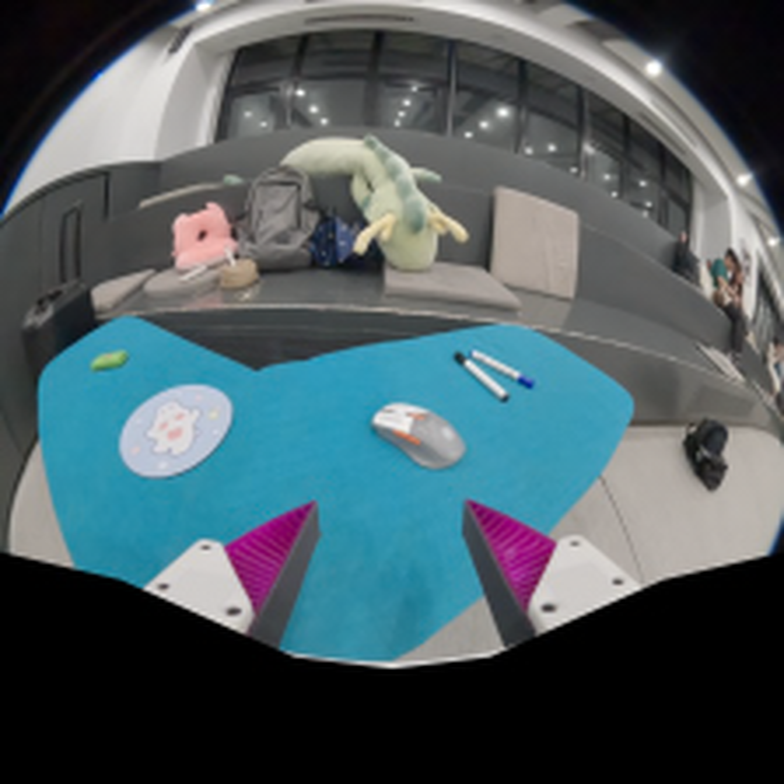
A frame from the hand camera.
> How wide does the hand have to open to take the small pale mouse? (in cm)
5.7
> Looking at this photo, what's the depth of the small pale mouse? (in cm)
36.2
> What's the depth to the pink soft toy at pixel (201, 239)? (in cm)
103.0
> Depth estimate for the long pale soft toy at pixel (407, 225), please. (in cm)
90.0
